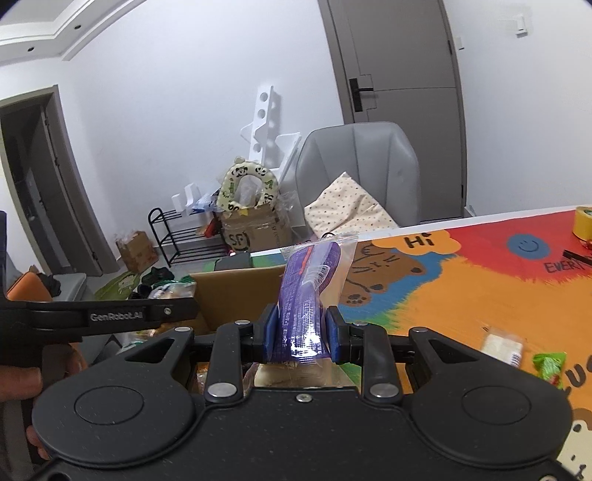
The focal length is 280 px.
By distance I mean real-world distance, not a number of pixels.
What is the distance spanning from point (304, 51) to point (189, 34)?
2.938 feet

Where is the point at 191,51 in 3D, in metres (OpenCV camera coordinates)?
(-0.822, -1.431, 1.562)

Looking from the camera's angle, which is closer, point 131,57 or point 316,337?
point 316,337

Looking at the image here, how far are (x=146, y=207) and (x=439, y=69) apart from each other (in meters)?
2.634

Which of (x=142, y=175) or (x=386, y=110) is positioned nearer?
(x=386, y=110)

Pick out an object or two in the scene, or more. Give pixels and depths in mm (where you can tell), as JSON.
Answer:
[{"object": "small white packet", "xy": [501, 346], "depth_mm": 225}, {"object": "long purple snack packet", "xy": [306, 296], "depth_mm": 137}, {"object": "green candy", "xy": [549, 366]}, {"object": "box", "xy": [236, 296], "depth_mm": 342}]

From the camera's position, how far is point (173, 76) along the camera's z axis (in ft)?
5.444

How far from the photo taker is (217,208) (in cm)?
182.6

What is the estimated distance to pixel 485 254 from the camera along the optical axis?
40.8cm

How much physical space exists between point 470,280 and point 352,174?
0.784 metres

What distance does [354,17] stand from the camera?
4.508ft

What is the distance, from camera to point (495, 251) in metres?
0.408

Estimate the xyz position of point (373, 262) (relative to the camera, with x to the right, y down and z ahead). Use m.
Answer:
(0.121, 0.031, 0.467)

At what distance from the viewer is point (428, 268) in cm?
41.7

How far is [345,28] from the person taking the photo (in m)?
1.423

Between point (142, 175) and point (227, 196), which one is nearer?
point (227, 196)

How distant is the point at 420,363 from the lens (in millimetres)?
73

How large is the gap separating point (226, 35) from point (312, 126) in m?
0.953
